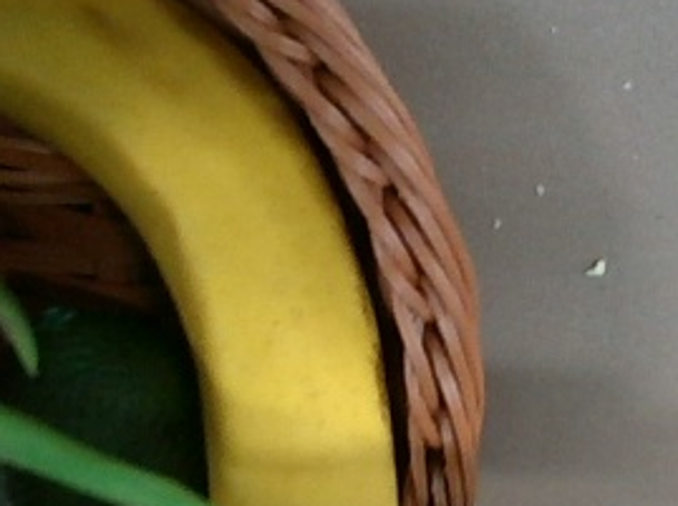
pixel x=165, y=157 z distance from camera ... 17.3 cm
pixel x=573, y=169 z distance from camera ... 23.6 cm
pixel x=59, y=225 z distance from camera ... 24.6 cm
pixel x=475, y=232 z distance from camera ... 24.7 cm
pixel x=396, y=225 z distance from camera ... 16.8 cm
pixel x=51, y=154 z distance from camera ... 24.1 cm
